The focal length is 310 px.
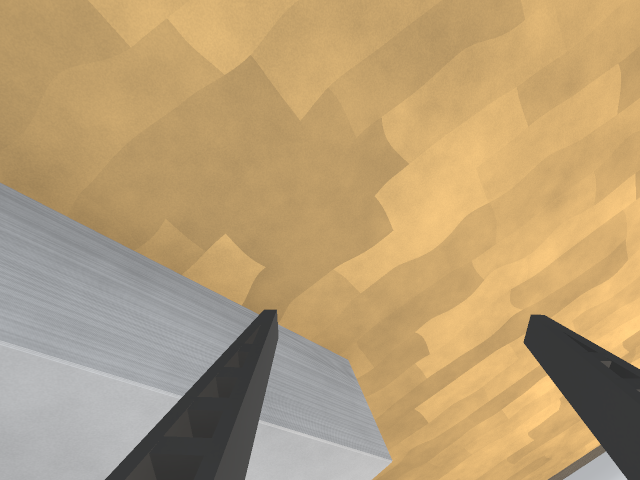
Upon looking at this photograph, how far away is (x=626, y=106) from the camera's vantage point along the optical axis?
214mm

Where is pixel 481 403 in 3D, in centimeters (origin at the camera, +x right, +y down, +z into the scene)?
(17.8, 18.1, 34.3)

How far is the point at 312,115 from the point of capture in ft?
0.54

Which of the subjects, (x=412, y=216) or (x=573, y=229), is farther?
(x=573, y=229)

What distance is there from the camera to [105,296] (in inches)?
5.18

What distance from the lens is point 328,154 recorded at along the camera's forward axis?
0.17m

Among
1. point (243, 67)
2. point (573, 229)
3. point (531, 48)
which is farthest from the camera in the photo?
point (573, 229)

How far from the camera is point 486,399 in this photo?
342 mm

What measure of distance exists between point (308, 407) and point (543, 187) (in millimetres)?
222

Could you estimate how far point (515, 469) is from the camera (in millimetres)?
454

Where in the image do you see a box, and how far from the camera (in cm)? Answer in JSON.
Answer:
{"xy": [139, 354], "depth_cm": 12.1}

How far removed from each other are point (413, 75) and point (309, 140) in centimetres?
6.6

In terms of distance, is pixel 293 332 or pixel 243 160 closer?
pixel 243 160

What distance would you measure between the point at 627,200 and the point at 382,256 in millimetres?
220

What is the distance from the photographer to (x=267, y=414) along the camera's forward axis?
0.472 feet

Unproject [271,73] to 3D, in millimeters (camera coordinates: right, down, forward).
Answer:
(-23, -80, 150)

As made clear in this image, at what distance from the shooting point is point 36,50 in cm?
12.4

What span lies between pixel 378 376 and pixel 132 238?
0.730 ft
